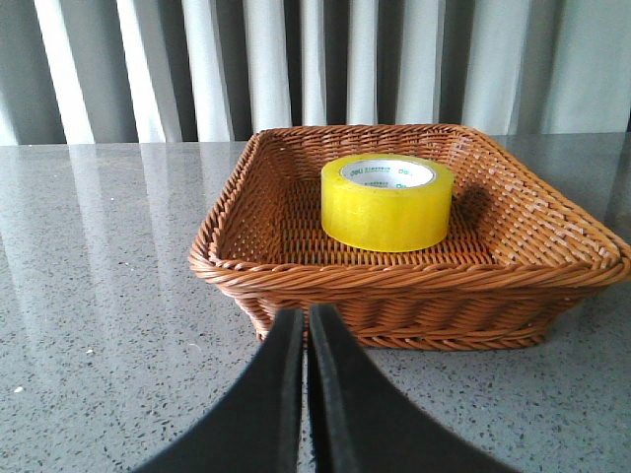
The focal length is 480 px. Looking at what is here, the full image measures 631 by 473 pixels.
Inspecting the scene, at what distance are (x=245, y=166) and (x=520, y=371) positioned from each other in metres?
0.26

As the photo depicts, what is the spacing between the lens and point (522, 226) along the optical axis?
0.36m

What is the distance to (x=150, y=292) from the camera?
14.25 inches

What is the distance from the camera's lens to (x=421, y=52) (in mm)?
719

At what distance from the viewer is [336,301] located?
0.863 ft

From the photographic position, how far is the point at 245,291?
0.26 meters

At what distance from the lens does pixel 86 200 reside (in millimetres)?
538

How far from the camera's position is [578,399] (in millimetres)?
258

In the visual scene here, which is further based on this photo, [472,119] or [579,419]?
[472,119]

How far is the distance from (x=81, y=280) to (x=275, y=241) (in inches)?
6.05

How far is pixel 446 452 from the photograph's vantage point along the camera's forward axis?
61 millimetres

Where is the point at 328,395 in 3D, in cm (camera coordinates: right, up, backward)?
(0.2, -2.8, -7.6)

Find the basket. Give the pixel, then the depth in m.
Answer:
(297,277), 0.248 m

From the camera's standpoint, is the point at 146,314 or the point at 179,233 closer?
the point at 146,314

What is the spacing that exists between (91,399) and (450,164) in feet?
1.33

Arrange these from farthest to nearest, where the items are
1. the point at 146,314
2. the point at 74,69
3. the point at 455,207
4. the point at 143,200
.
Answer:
the point at 74,69 → the point at 143,200 → the point at 455,207 → the point at 146,314

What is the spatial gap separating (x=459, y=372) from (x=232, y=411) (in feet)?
0.78

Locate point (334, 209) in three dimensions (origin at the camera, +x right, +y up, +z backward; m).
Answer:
(0.016, 0.005, -0.401)
